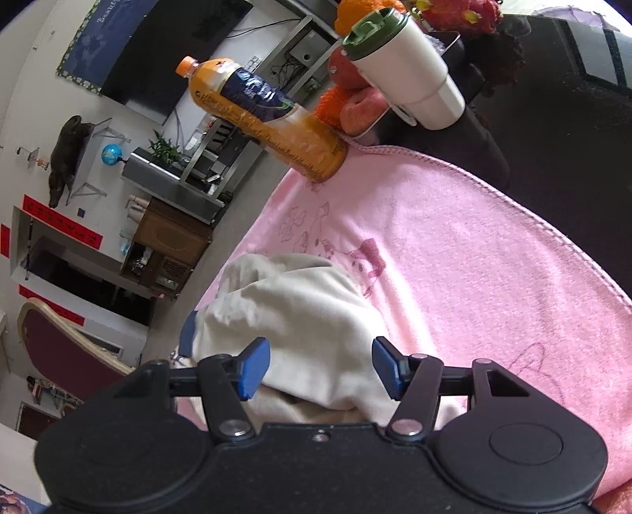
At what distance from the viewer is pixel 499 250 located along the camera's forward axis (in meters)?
0.20

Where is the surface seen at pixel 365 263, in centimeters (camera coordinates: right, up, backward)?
(4.6, 1.1, -30.8)

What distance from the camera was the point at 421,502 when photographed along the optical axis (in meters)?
0.04

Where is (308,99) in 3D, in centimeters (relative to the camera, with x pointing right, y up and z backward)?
(-10.7, 135.0, -199.6)

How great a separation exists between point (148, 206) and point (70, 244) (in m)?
1.46

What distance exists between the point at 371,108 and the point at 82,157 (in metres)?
2.42

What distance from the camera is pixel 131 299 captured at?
3.54 metres

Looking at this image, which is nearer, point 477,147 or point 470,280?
point 470,280

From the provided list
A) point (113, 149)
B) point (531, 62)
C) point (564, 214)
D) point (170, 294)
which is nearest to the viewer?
point (564, 214)

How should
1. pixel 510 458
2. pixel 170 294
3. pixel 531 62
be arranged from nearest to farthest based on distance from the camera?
pixel 510 458, pixel 531 62, pixel 170 294

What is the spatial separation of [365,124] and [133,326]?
395.3cm

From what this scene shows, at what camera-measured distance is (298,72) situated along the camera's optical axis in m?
1.86

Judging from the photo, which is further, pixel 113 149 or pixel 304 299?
pixel 113 149

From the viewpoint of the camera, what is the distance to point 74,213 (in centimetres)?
205.0

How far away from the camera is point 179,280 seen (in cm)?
249.3

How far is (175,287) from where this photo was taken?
2.54 metres

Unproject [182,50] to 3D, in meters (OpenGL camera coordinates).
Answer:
(-1.049, 1.676, -1.546)

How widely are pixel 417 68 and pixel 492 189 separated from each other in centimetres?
14.3

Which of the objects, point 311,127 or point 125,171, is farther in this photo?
point 125,171

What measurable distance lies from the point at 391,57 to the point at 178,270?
259.2cm

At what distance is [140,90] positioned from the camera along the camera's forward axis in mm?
1631

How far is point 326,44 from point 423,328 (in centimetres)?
227.9

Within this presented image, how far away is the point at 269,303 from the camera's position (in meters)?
0.30
